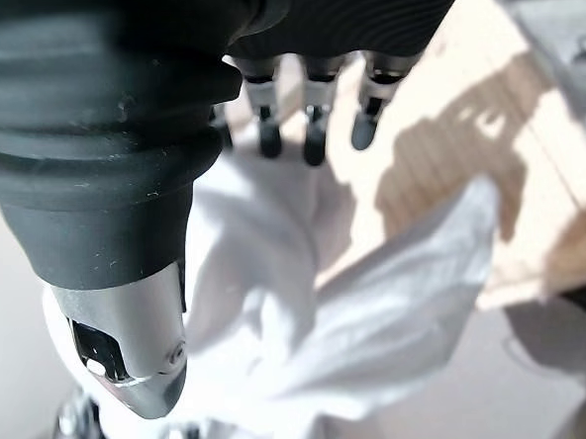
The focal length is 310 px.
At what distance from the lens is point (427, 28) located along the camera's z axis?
0.326 ft

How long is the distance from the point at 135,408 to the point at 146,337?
29 mm

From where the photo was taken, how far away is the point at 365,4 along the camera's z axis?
8.7 cm

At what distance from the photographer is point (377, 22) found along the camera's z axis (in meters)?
0.094

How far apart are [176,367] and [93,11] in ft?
0.270

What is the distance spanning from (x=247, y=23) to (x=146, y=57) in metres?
0.028

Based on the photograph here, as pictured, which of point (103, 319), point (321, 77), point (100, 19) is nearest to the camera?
point (100, 19)

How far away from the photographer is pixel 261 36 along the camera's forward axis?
0.333ft

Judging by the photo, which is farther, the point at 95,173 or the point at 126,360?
the point at 126,360

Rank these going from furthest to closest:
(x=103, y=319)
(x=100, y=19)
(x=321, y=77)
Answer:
(x=321, y=77)
(x=103, y=319)
(x=100, y=19)

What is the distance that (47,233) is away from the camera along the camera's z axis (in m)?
0.057

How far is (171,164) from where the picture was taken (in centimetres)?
5.6

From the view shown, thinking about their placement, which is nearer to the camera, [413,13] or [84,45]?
[84,45]

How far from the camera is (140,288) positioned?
6.8 cm

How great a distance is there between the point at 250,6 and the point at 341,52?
5.8 cm

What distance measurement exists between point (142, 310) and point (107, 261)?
0.61 inches

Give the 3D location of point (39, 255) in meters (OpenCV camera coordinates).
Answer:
(-0.051, 0.007, 0.059)

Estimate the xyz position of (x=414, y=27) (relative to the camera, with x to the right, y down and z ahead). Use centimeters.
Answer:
(3.5, -5.7, 9.7)

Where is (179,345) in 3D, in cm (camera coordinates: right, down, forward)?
(-3.2, 3.5, 8.4)

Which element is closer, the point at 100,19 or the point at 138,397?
the point at 100,19

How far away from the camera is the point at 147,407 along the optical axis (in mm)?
85

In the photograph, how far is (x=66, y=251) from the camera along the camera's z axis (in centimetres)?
5.9

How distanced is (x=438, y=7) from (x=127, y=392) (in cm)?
13.3
